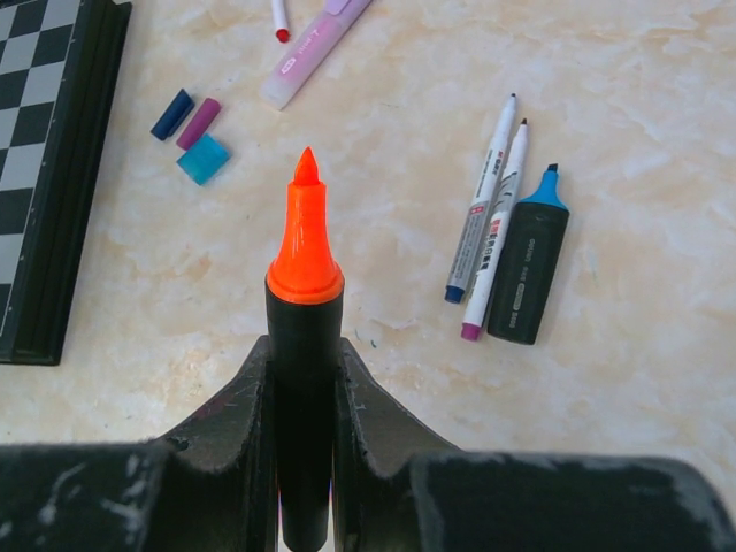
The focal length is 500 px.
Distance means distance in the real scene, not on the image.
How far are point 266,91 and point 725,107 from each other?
0.886ft

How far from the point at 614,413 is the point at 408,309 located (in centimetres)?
11.3

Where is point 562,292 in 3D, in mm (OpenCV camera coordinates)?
(102, 9, 272)

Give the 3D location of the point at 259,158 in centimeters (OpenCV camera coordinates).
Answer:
(-7.6, -8.2, 34.1)

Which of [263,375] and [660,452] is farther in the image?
[660,452]

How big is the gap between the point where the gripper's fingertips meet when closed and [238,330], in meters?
0.173

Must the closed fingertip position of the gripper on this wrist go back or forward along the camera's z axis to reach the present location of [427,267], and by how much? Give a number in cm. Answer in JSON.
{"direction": "forward", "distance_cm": 14.4}

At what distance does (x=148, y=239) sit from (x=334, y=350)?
11.07 inches

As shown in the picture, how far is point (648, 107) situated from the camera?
0.290 m

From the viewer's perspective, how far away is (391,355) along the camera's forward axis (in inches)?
11.11

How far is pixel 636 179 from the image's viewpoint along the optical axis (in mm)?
280

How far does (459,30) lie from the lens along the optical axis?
1.092 ft

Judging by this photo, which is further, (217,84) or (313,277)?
(217,84)

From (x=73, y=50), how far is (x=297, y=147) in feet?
0.661

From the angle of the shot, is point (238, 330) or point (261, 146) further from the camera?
point (261, 146)

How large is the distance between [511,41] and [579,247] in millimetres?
141

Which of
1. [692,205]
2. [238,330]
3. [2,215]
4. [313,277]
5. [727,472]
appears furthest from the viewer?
[2,215]

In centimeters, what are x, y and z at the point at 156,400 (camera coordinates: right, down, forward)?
(-13.5, 8.0, 30.6)

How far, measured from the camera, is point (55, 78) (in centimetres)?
35.9

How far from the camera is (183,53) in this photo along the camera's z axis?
1.268 feet

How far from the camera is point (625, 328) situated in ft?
0.855

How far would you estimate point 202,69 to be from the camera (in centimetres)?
37.6

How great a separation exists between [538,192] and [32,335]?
1.078 ft

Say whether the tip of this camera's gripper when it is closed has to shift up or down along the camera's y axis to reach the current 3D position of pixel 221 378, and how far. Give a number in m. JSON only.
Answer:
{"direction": "down", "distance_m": 0.042}

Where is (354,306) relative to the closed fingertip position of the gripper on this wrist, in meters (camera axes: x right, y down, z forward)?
(0.009, -0.003, 0.147)

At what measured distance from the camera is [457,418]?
10.46 inches

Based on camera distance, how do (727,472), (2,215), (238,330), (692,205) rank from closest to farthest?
(727,472)
(692,205)
(238,330)
(2,215)
